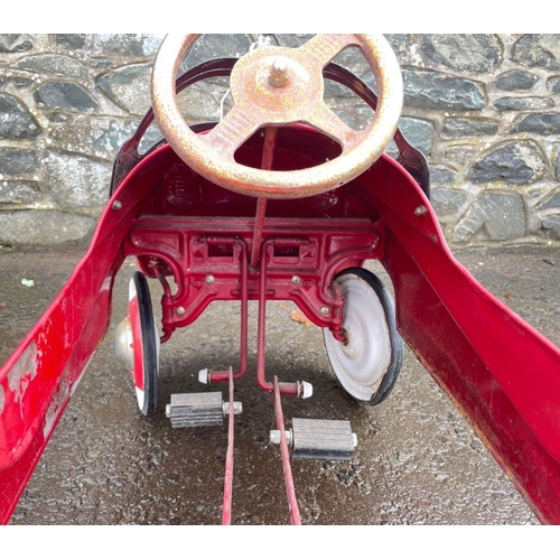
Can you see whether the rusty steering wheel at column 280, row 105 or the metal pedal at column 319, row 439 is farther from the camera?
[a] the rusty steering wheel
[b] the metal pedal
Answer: [b] the metal pedal
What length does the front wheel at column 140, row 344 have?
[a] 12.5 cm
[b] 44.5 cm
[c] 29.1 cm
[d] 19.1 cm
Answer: [d] 19.1 cm
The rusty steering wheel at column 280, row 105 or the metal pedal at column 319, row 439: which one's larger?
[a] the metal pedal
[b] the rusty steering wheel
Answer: [b] the rusty steering wheel
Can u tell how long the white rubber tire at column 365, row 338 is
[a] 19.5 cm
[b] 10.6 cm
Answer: [a] 19.5 cm
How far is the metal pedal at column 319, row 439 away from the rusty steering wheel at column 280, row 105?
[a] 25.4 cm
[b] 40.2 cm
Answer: [b] 40.2 cm
